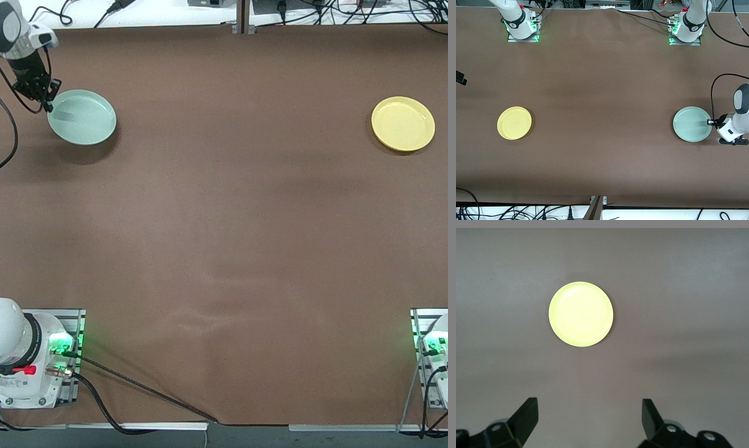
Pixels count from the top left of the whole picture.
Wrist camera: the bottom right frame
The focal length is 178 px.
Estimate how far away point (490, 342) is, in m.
0.555
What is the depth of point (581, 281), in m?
0.508
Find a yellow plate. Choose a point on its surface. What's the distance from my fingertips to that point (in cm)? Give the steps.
Where the fingertips would meet: pixel (592, 403), depth ≈ 16.4 cm
Yellow plate: pixel (580, 314), depth ≈ 51.9 cm
Ahead = object depth - fingertip depth = 51.9 - 16.4 = 35.5 cm
Right of the fingertips ≈ -5.6 cm
Down from the fingertips ≈ -13.1 cm
Distance = √(ahead² + right² + down²) = √(35.5² + (-5.6)² + (-13.1)²) = 38.3 cm
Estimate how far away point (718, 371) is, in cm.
54.4
